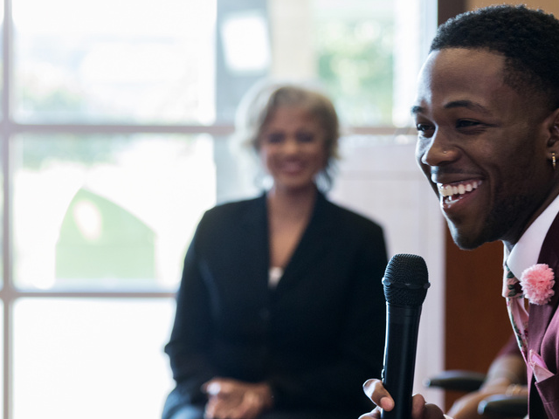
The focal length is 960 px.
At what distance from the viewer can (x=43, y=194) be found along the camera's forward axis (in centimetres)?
546

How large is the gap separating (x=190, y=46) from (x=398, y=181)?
1.83 meters

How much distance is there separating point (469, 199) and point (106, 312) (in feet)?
14.3

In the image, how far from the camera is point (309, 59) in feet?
17.8

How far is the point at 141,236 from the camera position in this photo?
18.0 ft

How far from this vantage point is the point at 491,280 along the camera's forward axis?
11.2 ft

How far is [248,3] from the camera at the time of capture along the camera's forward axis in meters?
5.42

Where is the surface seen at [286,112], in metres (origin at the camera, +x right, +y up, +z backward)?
(0.02, 0.32, -3.22)

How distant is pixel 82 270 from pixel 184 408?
2716 mm

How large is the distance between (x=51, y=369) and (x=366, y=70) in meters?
2.44

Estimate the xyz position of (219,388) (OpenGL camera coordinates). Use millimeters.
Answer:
(-173, -523, -2803)

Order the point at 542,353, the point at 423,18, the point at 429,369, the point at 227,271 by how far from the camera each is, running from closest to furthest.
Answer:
the point at 542,353
the point at 227,271
the point at 429,369
the point at 423,18

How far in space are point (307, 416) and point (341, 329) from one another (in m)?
0.31

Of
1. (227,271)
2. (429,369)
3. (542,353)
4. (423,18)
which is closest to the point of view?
(542,353)

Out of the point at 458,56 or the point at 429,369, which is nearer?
the point at 458,56

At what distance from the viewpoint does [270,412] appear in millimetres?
2806

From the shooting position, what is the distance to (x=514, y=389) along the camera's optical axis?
2625 mm

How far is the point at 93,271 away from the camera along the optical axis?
550 centimetres

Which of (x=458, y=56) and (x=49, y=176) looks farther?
(x=49, y=176)

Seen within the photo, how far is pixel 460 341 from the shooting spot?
11.3 ft

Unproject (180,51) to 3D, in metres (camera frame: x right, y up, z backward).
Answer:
(-0.55, 0.88, -5.49)

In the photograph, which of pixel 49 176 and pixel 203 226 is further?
pixel 49 176

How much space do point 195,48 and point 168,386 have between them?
192 centimetres
